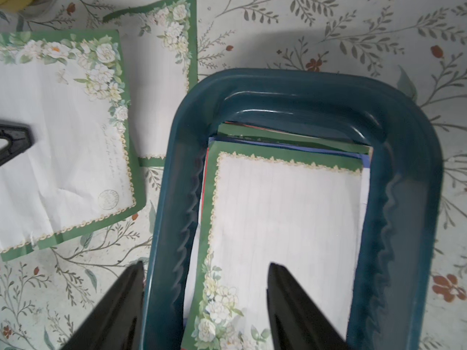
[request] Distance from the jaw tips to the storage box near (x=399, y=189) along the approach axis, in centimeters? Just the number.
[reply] 6.9
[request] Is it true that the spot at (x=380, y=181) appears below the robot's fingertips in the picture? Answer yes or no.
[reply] no
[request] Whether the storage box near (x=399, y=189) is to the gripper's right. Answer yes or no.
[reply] yes
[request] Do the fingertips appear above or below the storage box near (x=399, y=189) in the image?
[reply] below
